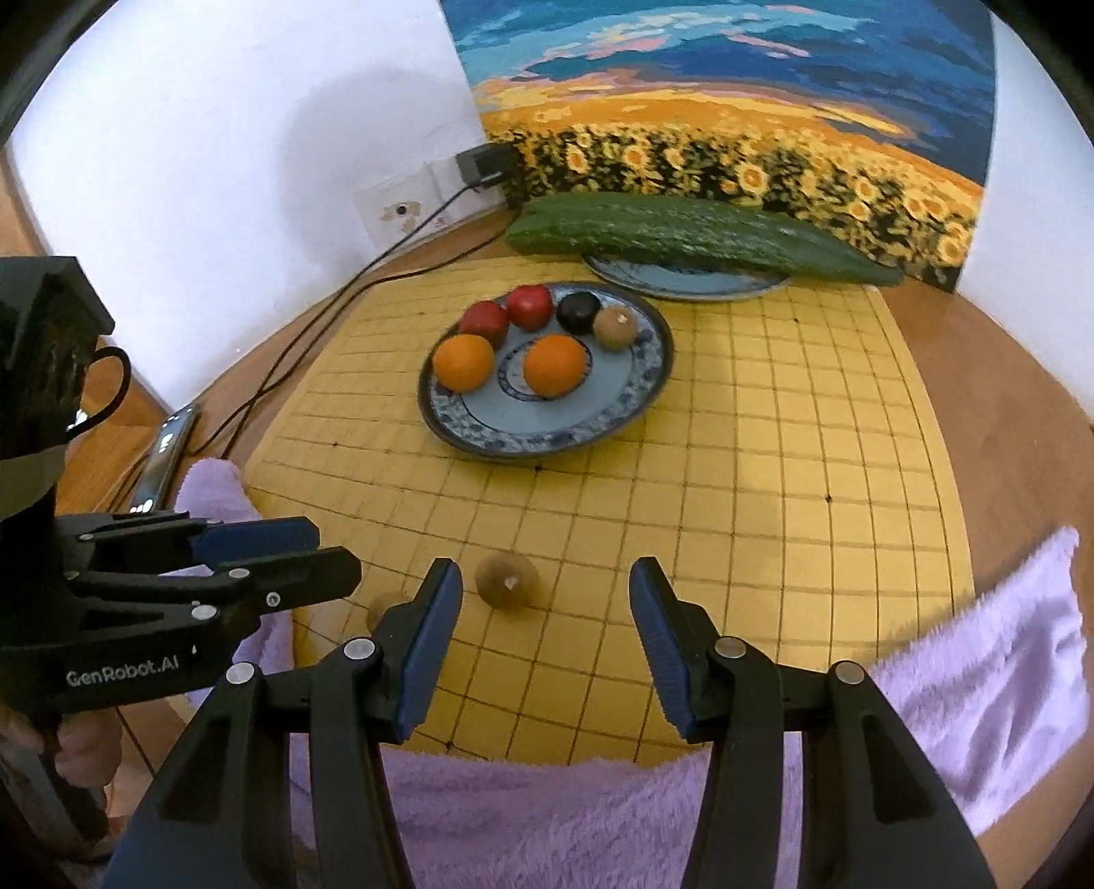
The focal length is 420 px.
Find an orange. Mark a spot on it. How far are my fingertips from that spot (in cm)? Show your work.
Where the fingertips would meet: pixel (551, 574), depth ≈ 12.9 cm
Orange: pixel (556, 362), depth ≈ 20.7 cm
Forward = object depth − fingertip depth = 20.7 − 12.9 = 7.8 cm
Right of the fingertips ≈ 0.3 cm
Down from the fingertips ≈ -8.5 cm
Distance = √(forward² + right² + down²) = √(7.8² + 0.3² + (-8.5)²) = 11.5 cm
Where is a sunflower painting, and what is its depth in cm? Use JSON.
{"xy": [643, 106], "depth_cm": 26.3}
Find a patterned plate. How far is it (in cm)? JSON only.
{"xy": [666, 288], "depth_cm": 25.7}
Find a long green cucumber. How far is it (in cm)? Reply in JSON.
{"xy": [666, 230], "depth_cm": 23.2}
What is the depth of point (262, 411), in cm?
30.7
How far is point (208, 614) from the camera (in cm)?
7.2
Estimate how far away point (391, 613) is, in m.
0.09
